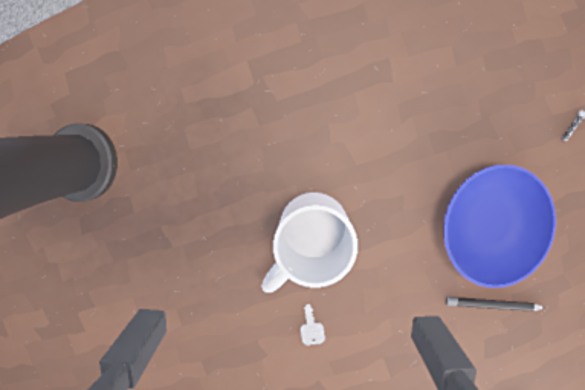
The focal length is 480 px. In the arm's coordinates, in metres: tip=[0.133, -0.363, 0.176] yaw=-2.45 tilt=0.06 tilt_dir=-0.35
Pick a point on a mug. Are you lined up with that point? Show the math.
Mug: at (312, 243)
Spot straight below the gripper: (300, 210)
Offset right in the picture ≈ 0.013 m
Offset up in the picture ≈ -0.051 m
Picture right, in the arm's axes = (cos(yaw), sin(yaw)) = (cos(-2.45), sin(-2.45)) = (-0.770, -0.638)
Picture up, in the arm's axes = (-sin(yaw), cos(yaw)) = (0.638, -0.770)
Move = offset right × picture right + offset up × picture up = 0.013 × (-0.770, -0.638) + (-0.051) × (0.638, -0.770) = (-0.043, 0.031) m
Target = tip + move = (0.133, -0.363) + (-0.043, 0.031) = (0.090, -0.332) m
Distance to move = √((-0.043)² + 0.031²) = 0.053 m
Lined up (within 0.02 m)? 0.053 ≥ 0.02, so no
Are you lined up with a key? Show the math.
Key: at (312, 329)
Spot straight below the gripper: (300, 210)
Offset right in the picture ≈ 0.017 m
Offset up in the picture ≈ -0.153 m
Picture right, in the arm's axes = (cos(yaw), sin(yaw)) = (cos(-2.45), sin(-2.45)) = (-0.770, -0.638)
Picture up, in the arm's axes = (-sin(yaw), cos(yaw)) = (0.638, -0.770)
Move = offset right × picture right + offset up × picture up = 0.017 × (-0.770, -0.638) + (-0.153) × (0.638, -0.770) = (-0.111, 0.107) m
Target = tip + move = (0.133, -0.363) + (-0.111, 0.107) = (0.022, -0.256) m
Distance to move = √((-0.111)² + 0.107²) = 0.154 m
Lined up (within 0.02 m)? 0.154 ≥ 0.02, so no
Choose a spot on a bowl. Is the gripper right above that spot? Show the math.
Bowl: at (500, 225)
Spot straight below the gripper: (300, 210)
Offset right in the picture ≈ 0.229 m
Offset up in the picture ≈ -0.027 m
Picture right, in the arm's axes = (cos(yaw), sin(yaw)) = (cos(-2.45), sin(-2.45)) = (-0.770, -0.638)
Picture up, in the arm's axes = (-sin(yaw), cos(yaw)) = (0.638, -0.770)
Move = offset right × picture right + offset up × picture up = 0.229 × (-0.770, -0.638) + (-0.027) × (0.638, -0.770) = (-0.194, -0.125) m
Target = tip + move = (0.133, -0.363) + (-0.194, -0.125) = (-0.061, -0.488) m
Distance to move = √((-0.194)² + (-0.125)²) = 0.231 m
Lined up (within 0.02 m)? 0.231 ≥ 0.02, so no
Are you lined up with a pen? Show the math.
Pen: at (491, 303)
Spot straight below the gripper: (300, 210)
Offset right in the picture ≈ 0.226 m
Offset up in the picture ≈ -0.119 m
Picture right, in the arm's axes = (cos(yaw), sin(yaw)) = (cos(-2.45), sin(-2.45)) = (-0.770, -0.638)
Picture up, in the arm's axes = (-sin(yaw), cos(yaw)) = (0.638, -0.770)
Move = offset right × picture right + offset up × picture up = 0.226 × (-0.770, -0.638) + (-0.119) × (0.638, -0.770) = (-0.250, -0.053) m
Target = tip + move = (0.133, -0.363) + (-0.250, -0.053) = (-0.117, -0.416) m
Distance to move = √((-0.250)² + (-0.053)²) = 0.256 m
Lined up (within 0.02 m)? 0.256 ≥ 0.02, so no
